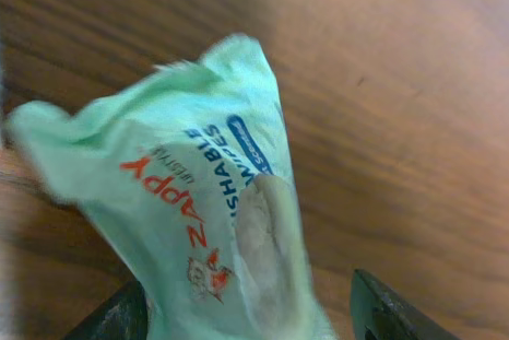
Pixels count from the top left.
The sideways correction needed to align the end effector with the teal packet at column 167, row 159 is 2 cm to the left.
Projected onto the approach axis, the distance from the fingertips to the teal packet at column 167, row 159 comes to 1 cm.
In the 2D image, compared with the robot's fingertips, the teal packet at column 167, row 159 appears higher.
